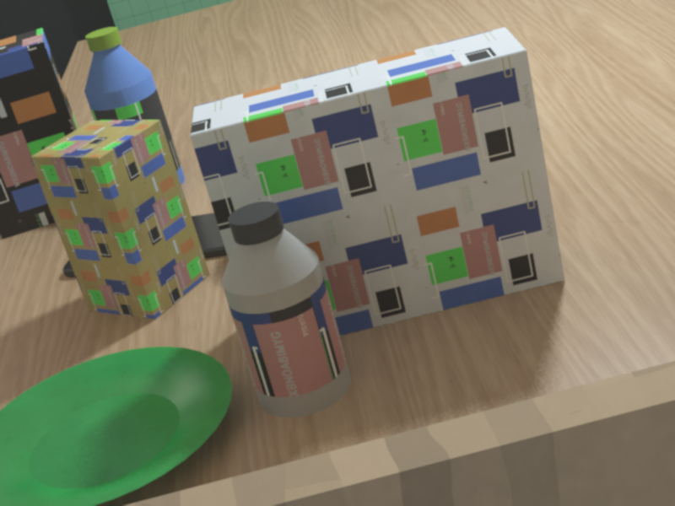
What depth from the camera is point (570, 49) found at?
1162 millimetres

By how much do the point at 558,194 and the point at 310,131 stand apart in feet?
0.852

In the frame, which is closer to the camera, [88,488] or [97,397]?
[88,488]

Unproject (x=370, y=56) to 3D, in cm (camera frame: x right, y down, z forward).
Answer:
(3.9, -23.1, 131.1)

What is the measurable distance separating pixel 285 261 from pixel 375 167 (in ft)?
0.321

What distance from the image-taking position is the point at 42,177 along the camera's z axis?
817 millimetres

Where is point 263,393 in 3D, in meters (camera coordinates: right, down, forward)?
(-0.044, 0.085, 0.672)

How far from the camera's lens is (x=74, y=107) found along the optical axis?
141.6cm

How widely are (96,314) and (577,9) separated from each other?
705 mm

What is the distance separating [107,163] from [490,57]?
280 millimetres

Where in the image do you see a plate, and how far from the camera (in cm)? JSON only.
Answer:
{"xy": [109, 426], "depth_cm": 70.3}

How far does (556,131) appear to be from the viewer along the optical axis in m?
0.973

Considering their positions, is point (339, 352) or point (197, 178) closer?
point (339, 352)

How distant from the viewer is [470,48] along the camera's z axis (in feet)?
2.293

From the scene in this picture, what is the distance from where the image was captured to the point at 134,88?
1016 mm

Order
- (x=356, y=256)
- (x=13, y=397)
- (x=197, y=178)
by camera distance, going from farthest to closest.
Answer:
(x=197, y=178)
(x=13, y=397)
(x=356, y=256)

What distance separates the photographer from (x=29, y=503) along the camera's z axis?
2.071 feet

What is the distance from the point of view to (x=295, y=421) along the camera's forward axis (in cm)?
66.6
